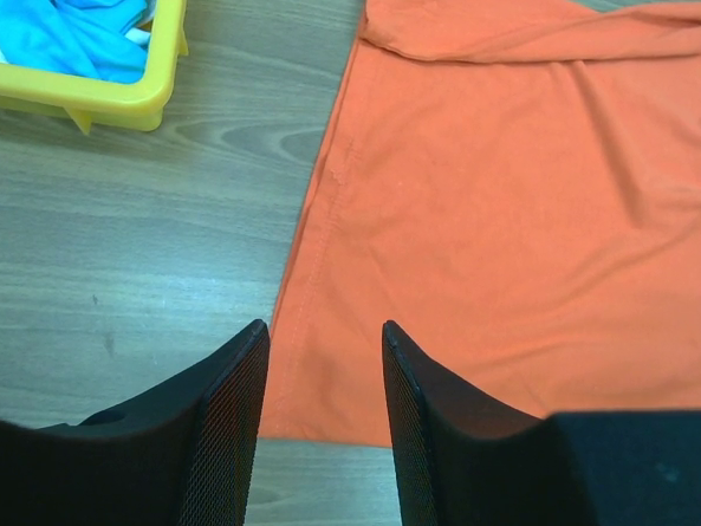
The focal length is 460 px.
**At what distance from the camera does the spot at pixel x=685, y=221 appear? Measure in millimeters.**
~354 mm.

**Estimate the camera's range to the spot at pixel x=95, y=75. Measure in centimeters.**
~24.7 cm.

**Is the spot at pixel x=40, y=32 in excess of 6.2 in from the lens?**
Yep.

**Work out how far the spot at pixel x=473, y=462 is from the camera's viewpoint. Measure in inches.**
~1.9 in.

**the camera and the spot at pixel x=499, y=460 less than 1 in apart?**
Nope.

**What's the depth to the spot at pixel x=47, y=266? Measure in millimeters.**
~253 mm.

